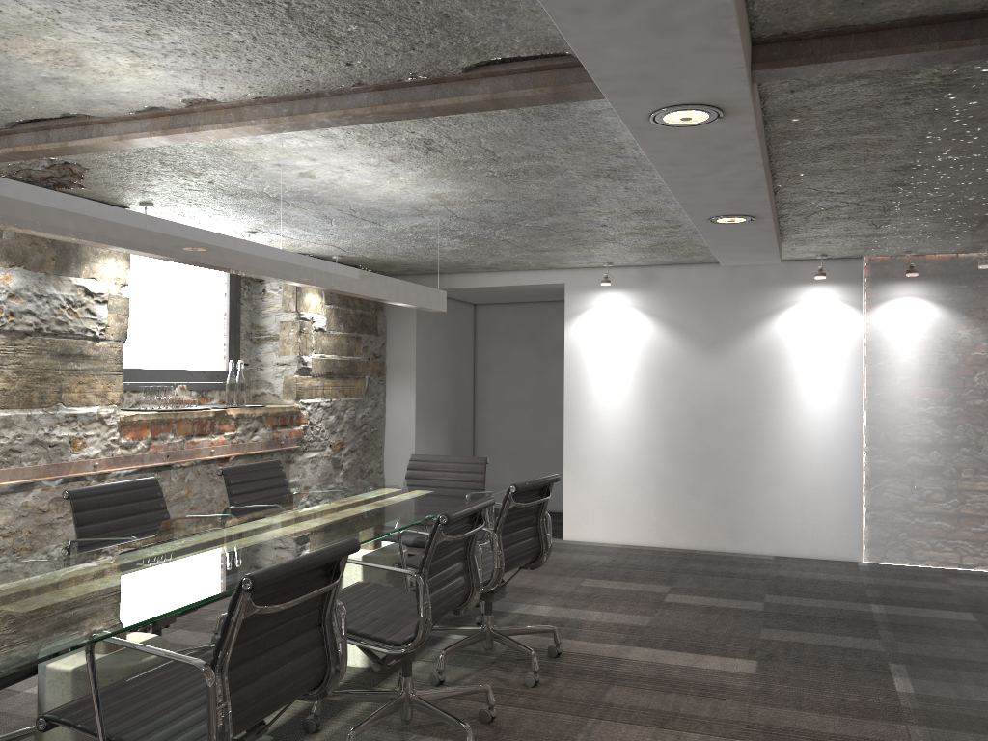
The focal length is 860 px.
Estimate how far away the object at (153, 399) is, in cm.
487.9
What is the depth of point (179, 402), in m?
5.047
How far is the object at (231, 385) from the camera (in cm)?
545.0
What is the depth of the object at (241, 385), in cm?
553.8
